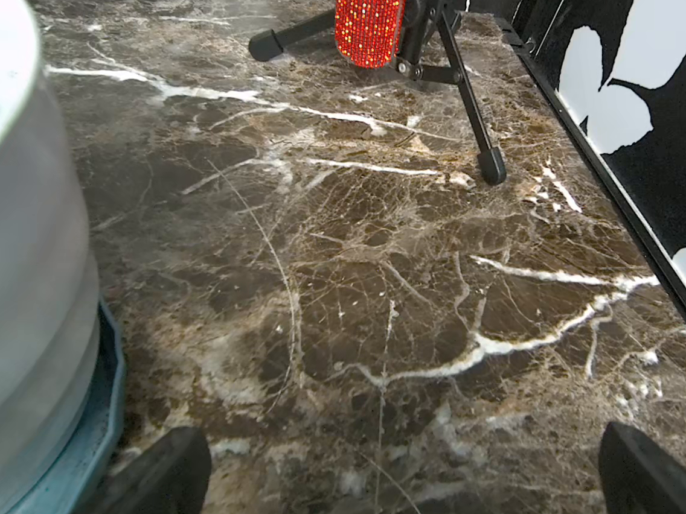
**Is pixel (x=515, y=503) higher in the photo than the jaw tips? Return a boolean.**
False.

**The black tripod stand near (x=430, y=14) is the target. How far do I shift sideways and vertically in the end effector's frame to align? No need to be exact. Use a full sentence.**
The gripper should go 0.02 metres to the right and 0.08 metres up.

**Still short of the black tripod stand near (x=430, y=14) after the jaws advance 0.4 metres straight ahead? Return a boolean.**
false

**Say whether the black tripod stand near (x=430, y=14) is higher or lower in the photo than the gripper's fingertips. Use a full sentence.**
In the photo, the black tripod stand near (x=430, y=14) appears higher than the gripper's fingertips.

